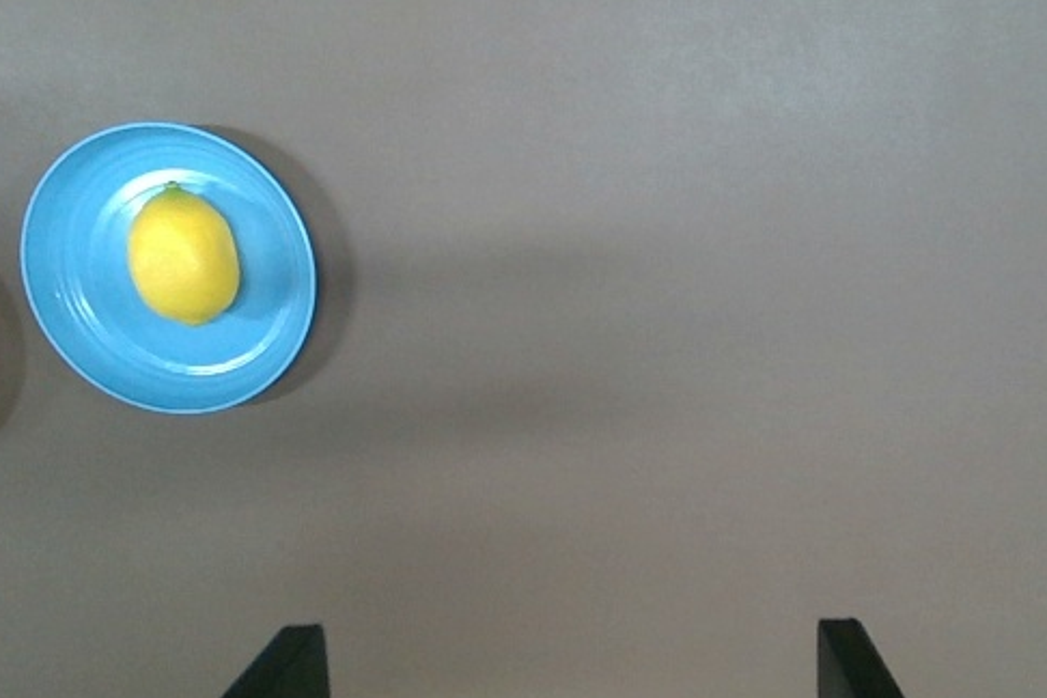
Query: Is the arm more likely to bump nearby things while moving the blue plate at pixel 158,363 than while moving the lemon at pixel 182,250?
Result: yes
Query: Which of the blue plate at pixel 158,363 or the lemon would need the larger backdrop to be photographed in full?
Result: the blue plate
